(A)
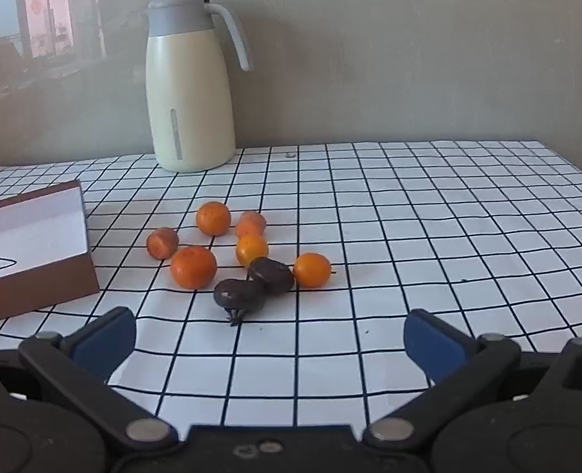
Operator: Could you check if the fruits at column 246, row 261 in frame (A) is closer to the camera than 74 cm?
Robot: yes
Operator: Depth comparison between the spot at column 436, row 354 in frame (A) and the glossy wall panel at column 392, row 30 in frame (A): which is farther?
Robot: the glossy wall panel at column 392, row 30 in frame (A)
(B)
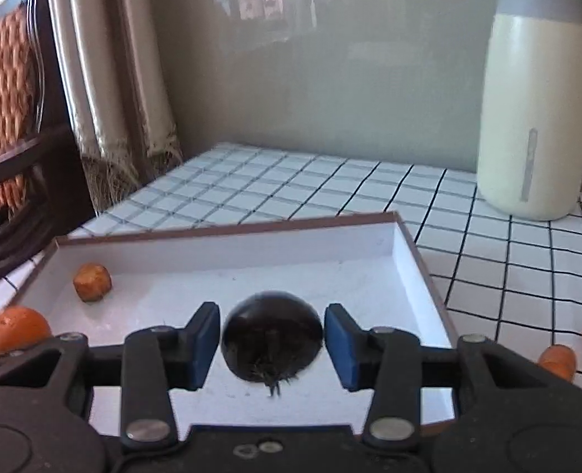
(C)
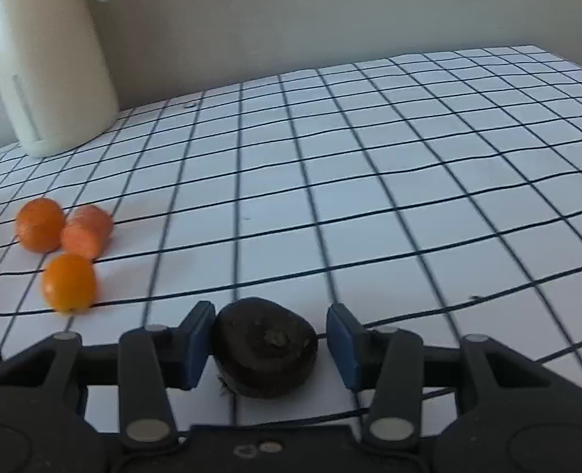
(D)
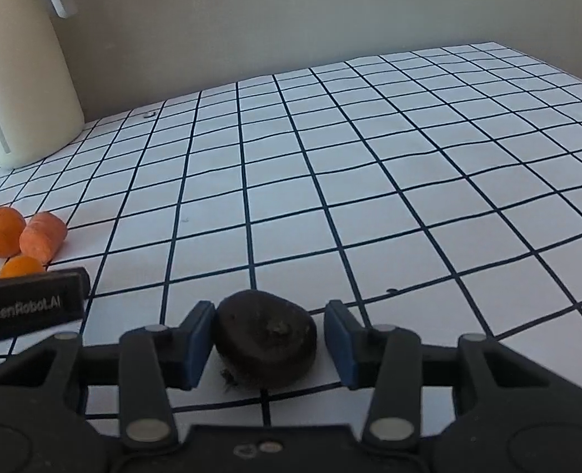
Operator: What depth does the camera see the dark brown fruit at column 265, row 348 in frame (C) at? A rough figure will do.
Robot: 13 cm
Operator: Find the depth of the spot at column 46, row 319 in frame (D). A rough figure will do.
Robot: 13 cm
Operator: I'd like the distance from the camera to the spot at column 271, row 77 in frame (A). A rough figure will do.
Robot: 65 cm
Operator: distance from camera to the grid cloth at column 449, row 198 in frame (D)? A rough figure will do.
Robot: 23 cm
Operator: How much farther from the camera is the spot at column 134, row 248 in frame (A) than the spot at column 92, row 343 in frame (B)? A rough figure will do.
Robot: 14 cm
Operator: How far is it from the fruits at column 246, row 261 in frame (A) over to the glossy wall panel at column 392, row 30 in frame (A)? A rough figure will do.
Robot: 47 cm
